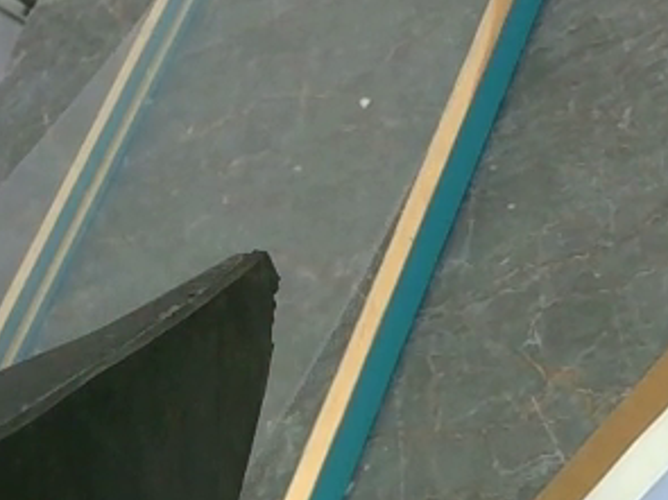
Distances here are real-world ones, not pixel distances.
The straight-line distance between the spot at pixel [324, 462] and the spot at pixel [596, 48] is 22.6 cm.
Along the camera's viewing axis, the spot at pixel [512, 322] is 42.6 cm out.
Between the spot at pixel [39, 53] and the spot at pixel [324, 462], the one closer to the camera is the spot at pixel [324, 462].
